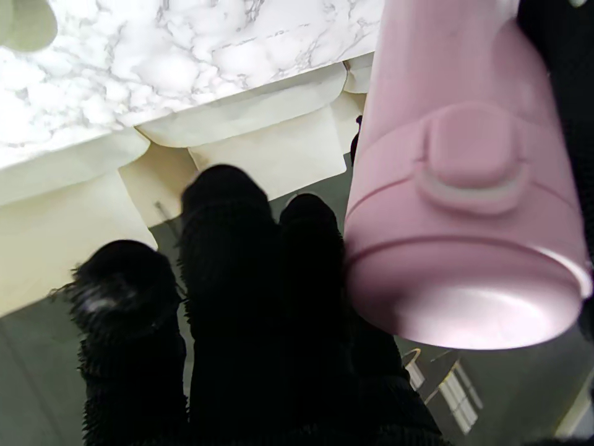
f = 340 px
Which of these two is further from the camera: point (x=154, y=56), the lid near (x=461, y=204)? That would be point (x=154, y=56).
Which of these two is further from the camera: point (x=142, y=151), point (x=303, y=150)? That would be point (x=303, y=150).
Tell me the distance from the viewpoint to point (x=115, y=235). It's roughly 56.0 centimeters from the lens.
